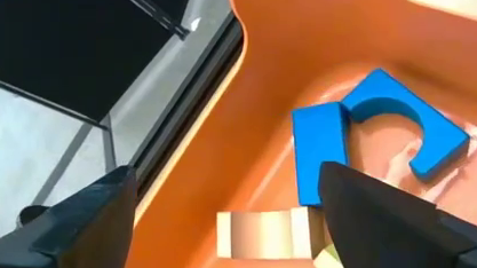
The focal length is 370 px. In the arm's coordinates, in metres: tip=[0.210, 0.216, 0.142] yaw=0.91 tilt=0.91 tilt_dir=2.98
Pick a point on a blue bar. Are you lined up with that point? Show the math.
Blue bar: pixel (320, 150)
Spot straight below the gripper: (335, 237)
Error right in the image ≈ 0.005 m (measured parallel to the ground, though from here the point appears left of the landing spot)
Error up in the image ≈ 0.046 m
Image right, in the arm's axes = (cos(yaw), sin(yaw)) = (cos(0.91), sin(0.91)) = (0.614, 0.790)
Image up, in the arm's axes = (-sin(yaw), cos(yaw)) = (-0.790, 0.614)
Move = error right × image right + error up × image up = 0.005 × (0.614, 0.790) + 0.046 × (-0.790, 0.614) = (-0.033, 0.032) m
New position = tip + move = (0.210, 0.216) + (-0.033, 0.032) = (0.177, 0.248) m
Length of the move = √((-0.033)² + 0.032²) = 0.046 m
Lined up (within 0.02 m)? 0.046 ≥ 0.02, so no
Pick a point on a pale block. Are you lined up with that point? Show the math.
Pale block: pixel (262, 234)
Spot straight below the gripper: (335, 237)
Error right in the image ≈ -0.038 m
Error up in the image ≈ 0.002 m
Image right, in the arm's axes = (cos(yaw), sin(yaw)) = (cos(0.91), sin(0.91)) = (0.614, 0.790)
Image up, in the arm's axes = (-sin(yaw), cos(yaw)) = (-0.790, 0.614)
Move = error right × image right + error up × image up = -0.038 × (0.614, 0.790) + 0.002 × (-0.790, 0.614) = (-0.025, -0.029) m
New position = tip + move = (0.210, 0.216) + (-0.025, -0.029) = (0.185, 0.187) m
Length of the move = √((-0.025)² + (-0.029)²) = 0.038 m
Lined up (within 0.02 m)? 0.038 ≥ 0.02, so no
